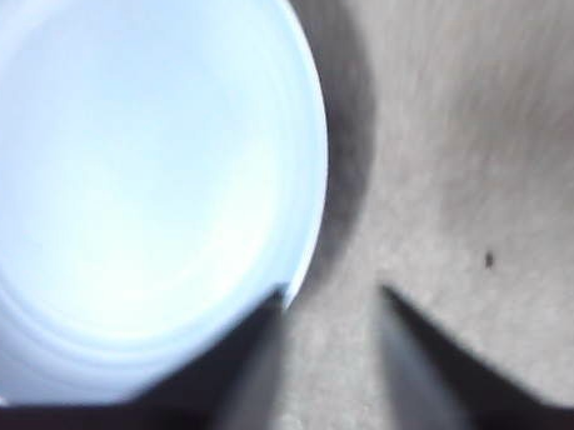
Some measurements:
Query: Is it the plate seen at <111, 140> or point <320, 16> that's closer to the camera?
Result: point <320, 16>
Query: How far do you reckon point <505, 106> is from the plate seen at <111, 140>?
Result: about 154 mm
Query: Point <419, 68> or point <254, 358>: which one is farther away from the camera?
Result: point <419, 68>
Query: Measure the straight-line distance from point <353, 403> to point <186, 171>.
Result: about 107 mm
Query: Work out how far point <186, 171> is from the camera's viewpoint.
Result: about 224 mm
